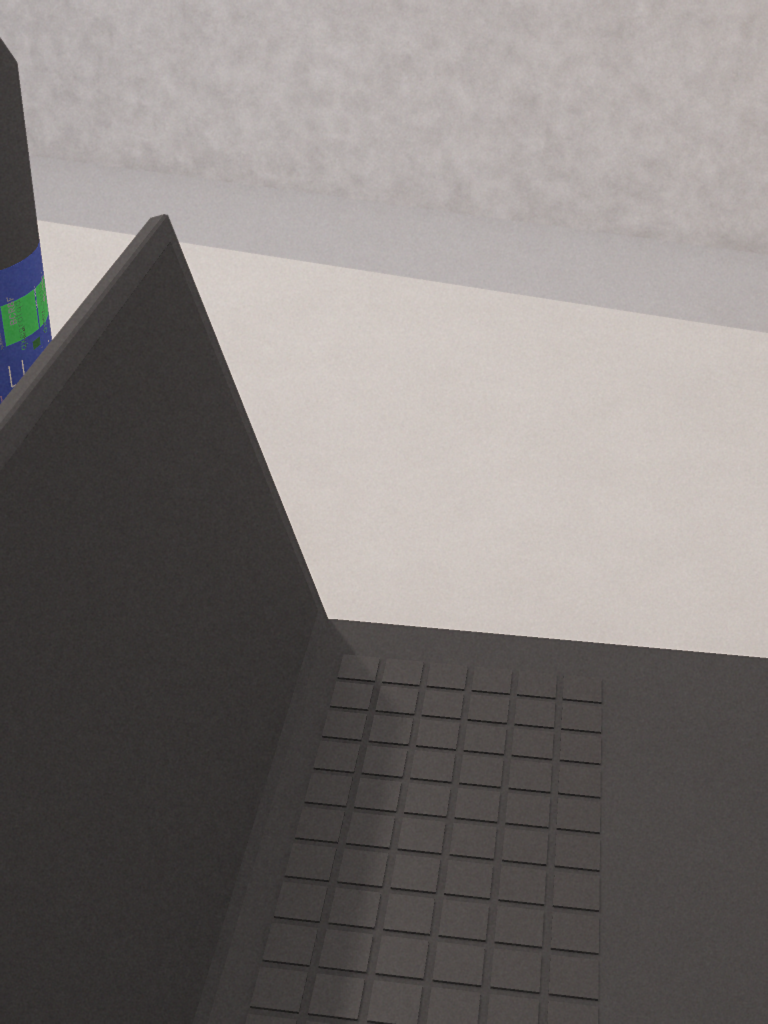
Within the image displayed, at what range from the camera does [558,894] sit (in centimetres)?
49.6

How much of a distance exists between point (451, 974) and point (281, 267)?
65.3 cm

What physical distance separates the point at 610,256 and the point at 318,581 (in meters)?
3.070

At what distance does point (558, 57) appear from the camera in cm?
357.0

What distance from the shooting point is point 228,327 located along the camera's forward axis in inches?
36.67

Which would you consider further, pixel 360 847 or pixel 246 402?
pixel 246 402

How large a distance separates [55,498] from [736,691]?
312 millimetres

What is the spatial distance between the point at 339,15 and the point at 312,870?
3517 millimetres

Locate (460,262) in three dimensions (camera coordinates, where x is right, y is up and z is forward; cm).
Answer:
(19.3, 63.0, 356.6)

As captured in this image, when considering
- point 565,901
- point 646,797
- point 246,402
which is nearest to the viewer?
point 565,901

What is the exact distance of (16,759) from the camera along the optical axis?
37.3 cm

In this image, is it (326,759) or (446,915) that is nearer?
(446,915)

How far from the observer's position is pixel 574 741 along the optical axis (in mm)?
565

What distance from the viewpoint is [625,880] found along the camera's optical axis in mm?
503

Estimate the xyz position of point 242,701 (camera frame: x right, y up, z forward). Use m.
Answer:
(-0.053, -0.070, 0.525)

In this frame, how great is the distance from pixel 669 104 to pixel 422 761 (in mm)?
3257

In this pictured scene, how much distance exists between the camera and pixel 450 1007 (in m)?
0.454

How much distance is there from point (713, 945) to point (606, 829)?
2.43 inches

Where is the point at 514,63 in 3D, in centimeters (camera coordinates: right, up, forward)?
(33.4, 114.8, 361.7)

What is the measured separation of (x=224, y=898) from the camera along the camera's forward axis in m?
0.478

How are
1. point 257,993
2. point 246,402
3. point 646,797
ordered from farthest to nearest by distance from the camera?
point 246,402
point 646,797
point 257,993

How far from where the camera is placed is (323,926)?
48.4 cm
